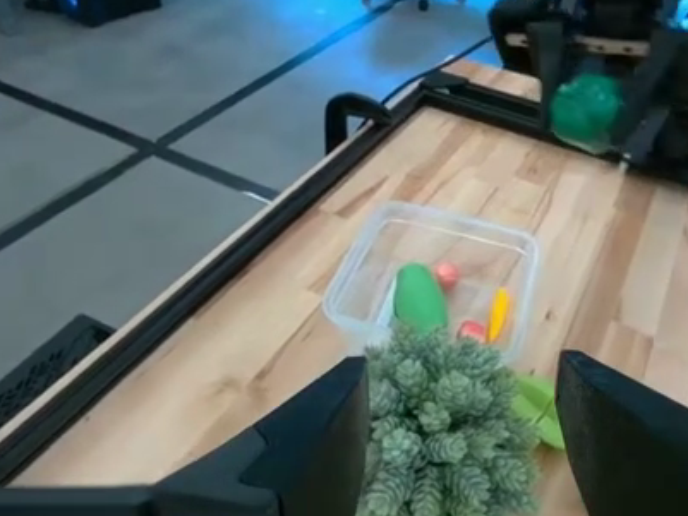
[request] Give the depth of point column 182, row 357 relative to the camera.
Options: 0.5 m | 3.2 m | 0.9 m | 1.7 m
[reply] 0.5 m
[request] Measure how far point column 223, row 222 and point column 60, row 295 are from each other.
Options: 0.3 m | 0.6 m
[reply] 0.6 m
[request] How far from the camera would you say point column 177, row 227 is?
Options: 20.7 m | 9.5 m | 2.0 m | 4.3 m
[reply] 2.0 m
